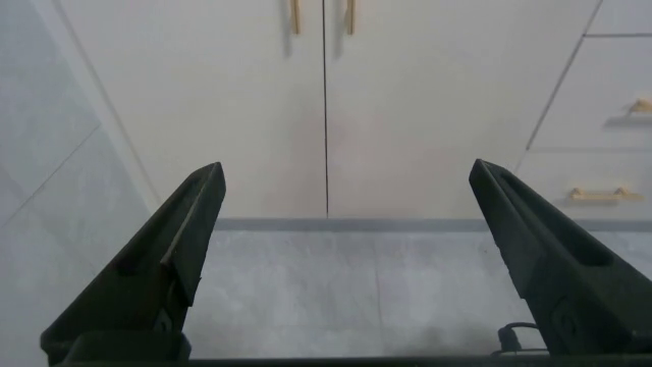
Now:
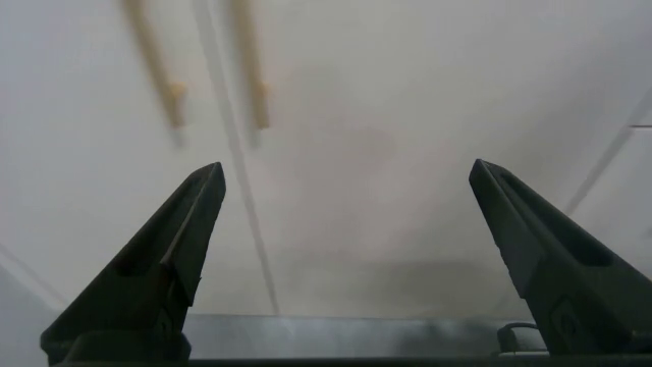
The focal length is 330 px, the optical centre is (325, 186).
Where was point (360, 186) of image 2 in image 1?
[403, 81]
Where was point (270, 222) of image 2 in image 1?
[341, 113]
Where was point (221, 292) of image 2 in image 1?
[290, 186]
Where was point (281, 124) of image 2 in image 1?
[362, 33]
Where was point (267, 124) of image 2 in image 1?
[354, 33]
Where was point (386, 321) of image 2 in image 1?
[406, 230]
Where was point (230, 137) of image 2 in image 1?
[329, 42]
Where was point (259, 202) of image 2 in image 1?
[337, 95]
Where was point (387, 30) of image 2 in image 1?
out of view
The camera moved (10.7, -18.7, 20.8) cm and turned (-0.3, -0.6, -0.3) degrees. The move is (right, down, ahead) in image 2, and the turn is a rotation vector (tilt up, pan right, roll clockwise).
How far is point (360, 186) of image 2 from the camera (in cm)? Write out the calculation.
Same point in image 1: (403, 81)
Lens distortion: small
Without the rotation = (403, 81) rotated by (0.3, 0.6, 0.3) degrees = (407, 79)
Parallax in y = 79 - 186 = -107 px
Pixels from centre = 79 - 186 = -107 px
Depth = (focal length * move down - pixels from centre * move ahead) / parallax = (330 * (-18.7) - (-107) * 20.8) / (-107) = (-6171 - (-2225.6)) / (-107) = -3945.4 / (-107) = 36.9 cm
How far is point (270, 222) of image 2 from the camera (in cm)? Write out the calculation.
Same point in image 1: (341, 113)
Lens distortion: small
Without the rotation = (341, 113) rotated by (0.3, 0.6, 0.3) degrees = (345, 111)
Parallax in y = 111 - 222 = -111 px
Pixels from centre = 111 - 186 = -75 px
Depth = (focal length * move down - pixels from centre * move ahead) / parallax = (330 * (-18.7) - (-75) * 20.8) / (-111) = (-6171 - (-1560)) / (-111) = -4611 / (-111) = 41.5 cm
